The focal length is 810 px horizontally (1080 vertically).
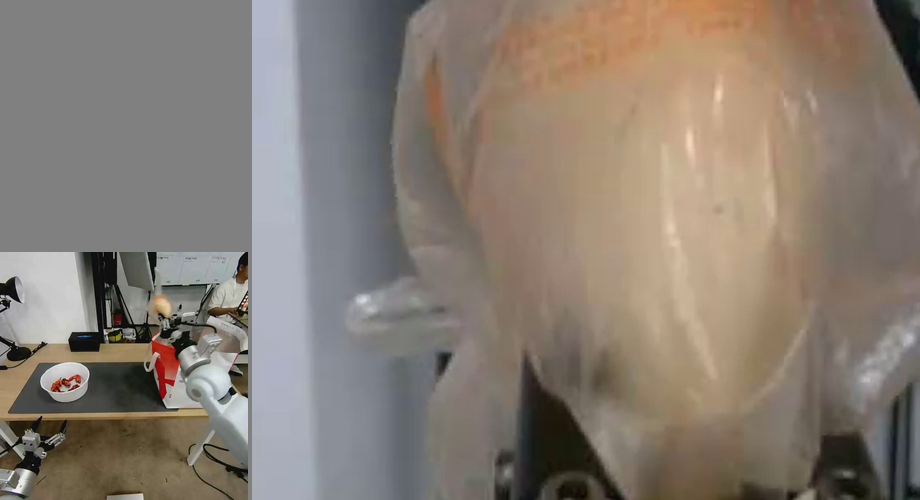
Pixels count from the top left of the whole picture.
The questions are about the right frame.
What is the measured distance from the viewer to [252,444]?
0.751 meters

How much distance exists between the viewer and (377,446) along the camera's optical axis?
0.831 metres

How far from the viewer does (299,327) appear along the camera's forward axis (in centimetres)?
72.8

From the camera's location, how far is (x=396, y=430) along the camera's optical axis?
865 millimetres

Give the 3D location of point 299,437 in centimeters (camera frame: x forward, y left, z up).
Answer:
(73.8, 26.6, -13.1)

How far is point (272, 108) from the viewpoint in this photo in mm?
714

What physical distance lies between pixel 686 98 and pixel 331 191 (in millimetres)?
696

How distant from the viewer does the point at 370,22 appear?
801 millimetres

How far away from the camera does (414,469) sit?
2.959 ft

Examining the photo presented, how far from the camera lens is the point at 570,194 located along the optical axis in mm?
104

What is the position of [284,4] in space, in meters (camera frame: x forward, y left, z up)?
(0.700, 0.259, 0.158)
